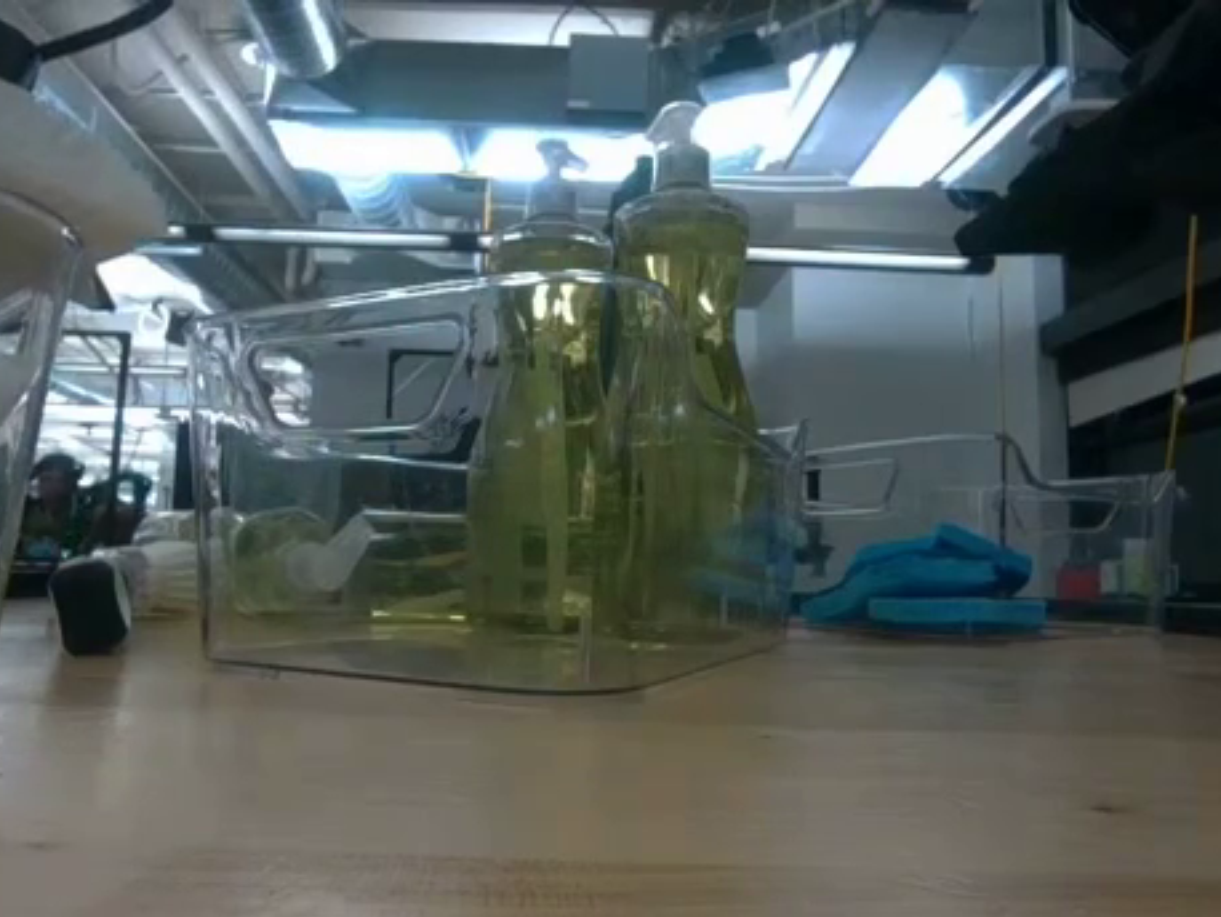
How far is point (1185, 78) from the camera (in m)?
0.297
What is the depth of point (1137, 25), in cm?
35.4
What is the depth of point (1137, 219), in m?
0.396
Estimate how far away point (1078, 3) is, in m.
0.367
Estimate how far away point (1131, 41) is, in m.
0.362
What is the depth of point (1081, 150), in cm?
30.8
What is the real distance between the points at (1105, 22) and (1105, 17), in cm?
0.3
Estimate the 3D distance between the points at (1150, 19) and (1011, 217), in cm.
8.7
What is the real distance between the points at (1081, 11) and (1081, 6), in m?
0.002
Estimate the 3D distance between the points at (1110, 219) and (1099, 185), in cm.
8.2
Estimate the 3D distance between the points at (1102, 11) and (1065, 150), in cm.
10.4
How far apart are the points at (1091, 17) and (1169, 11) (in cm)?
3.4
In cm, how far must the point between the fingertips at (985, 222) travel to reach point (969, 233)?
2.7
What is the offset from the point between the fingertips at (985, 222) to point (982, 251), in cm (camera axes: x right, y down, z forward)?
1.1, 0.5, 2.5
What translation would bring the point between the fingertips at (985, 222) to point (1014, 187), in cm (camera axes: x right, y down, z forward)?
-0.4, -0.4, -3.0
